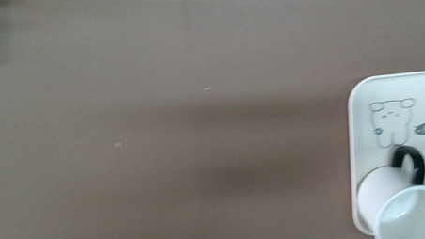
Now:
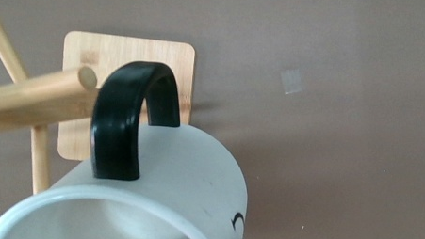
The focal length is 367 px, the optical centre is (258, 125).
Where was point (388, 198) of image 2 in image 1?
[210, 118]
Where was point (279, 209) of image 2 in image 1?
[88, 122]
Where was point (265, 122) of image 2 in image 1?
[68, 23]
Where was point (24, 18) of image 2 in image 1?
out of view
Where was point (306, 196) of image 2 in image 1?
[118, 110]
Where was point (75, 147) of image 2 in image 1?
out of view
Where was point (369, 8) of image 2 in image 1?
out of view
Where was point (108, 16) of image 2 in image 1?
out of view
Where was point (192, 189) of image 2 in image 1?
out of view
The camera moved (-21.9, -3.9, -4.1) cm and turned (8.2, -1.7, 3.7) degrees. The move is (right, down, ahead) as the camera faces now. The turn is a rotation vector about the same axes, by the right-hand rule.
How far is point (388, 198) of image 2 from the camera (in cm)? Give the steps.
Match in image 1: (210, 118)
Lens distortion: small
Corrected for the turn = (210, 118) rotated by (-8.2, 1.7, -3.7) degrees = (222, 173)
Parallax in x = 222 − 388 = -166 px
Pixels from centre = 222 − 258 = -36 px
Depth = (focal length × move right − pixels from centre × move ahead) / parallax = (367 × (-21.9) − (-36) × (-4.1)) / (-166) = (-8037.3 − 147.6) / (-166) = -8184.9 / (-166) = 49.3 cm
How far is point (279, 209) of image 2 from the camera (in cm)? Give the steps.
Match in image 1: (88, 122)
Lens distortion: small
Corrected for the turn = (88, 122) rotated by (-8.2, 1.7, -3.7) degrees = (101, 185)
Parallax in x = 101 − 279 = -178 px
Pixels from centre = 101 − 258 = -157 px
Depth = (focal length × move right − pixels from centre × move ahead) / parallax = (367 × (-21.9) − (-157) × (-4.1)) / (-178) = (-8037.3 − 643.7) / (-178) = -8681 / (-178) = 48.8 cm
